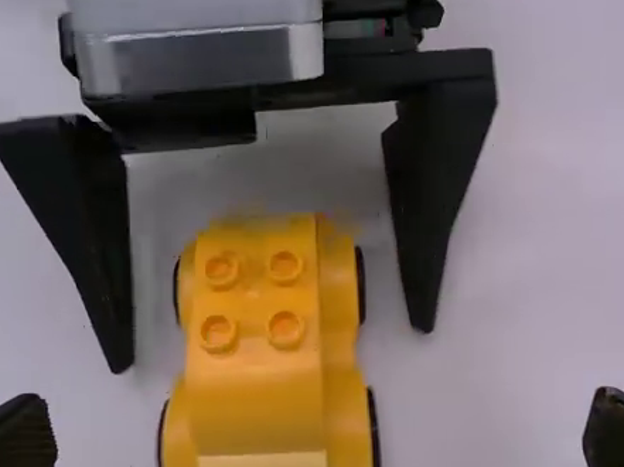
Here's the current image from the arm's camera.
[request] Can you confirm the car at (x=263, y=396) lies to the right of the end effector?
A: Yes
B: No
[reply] B
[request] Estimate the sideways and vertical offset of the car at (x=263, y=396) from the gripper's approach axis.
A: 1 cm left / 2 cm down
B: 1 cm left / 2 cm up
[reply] A
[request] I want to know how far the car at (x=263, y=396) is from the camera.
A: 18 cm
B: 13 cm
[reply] B
